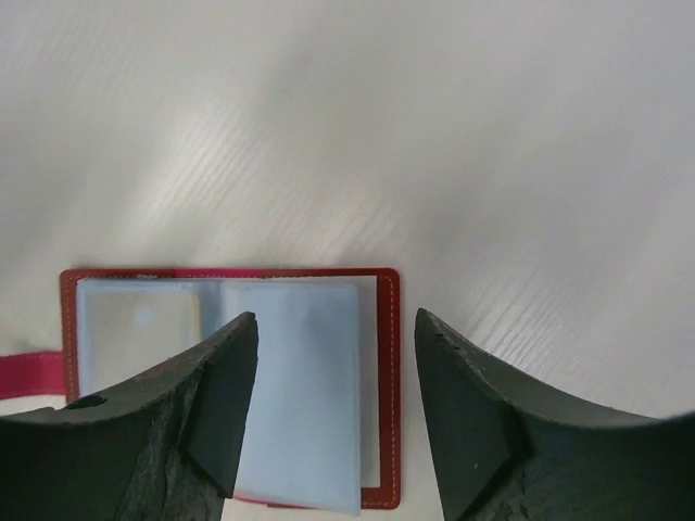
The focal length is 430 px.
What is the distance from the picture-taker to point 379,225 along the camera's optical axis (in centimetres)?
17.9

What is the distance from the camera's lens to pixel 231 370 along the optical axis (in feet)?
0.37

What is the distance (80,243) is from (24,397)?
0.08m

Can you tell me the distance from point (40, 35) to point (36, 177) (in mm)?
67

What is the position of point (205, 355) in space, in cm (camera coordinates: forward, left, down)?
(10.0, 3.3, 2.2)

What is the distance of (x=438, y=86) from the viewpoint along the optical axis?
173 millimetres

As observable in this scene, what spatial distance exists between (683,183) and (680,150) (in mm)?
13

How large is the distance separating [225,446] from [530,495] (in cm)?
7.4

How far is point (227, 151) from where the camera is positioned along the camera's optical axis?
0.19m

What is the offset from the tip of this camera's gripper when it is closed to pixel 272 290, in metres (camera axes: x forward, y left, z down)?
(0.035, 0.029, -0.009)

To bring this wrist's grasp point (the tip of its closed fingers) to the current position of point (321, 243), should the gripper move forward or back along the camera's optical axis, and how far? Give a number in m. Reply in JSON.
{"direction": "forward", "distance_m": 0.034}

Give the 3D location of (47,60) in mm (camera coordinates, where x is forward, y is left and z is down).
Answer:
(201, 143, -97)

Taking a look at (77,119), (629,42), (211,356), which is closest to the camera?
(211,356)

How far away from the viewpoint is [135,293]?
189 mm

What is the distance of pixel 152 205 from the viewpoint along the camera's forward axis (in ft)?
0.64

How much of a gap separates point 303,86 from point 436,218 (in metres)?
0.08

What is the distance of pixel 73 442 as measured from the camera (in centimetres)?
4.6

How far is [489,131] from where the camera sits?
171mm

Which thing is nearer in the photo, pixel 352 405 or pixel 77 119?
pixel 352 405

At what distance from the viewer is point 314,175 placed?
0.599 ft

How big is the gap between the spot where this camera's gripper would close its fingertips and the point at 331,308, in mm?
33

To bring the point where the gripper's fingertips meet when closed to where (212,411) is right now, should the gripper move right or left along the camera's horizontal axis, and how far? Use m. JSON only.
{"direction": "left", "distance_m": 0.027}

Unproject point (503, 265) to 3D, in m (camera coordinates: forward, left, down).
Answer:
(0.172, -0.063, 0.001)

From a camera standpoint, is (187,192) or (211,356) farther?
(187,192)

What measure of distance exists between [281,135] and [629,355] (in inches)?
6.62

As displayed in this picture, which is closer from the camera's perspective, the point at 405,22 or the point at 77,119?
the point at 405,22

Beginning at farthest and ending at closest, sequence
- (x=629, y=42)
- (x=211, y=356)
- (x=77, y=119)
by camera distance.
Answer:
(x=77, y=119), (x=629, y=42), (x=211, y=356)
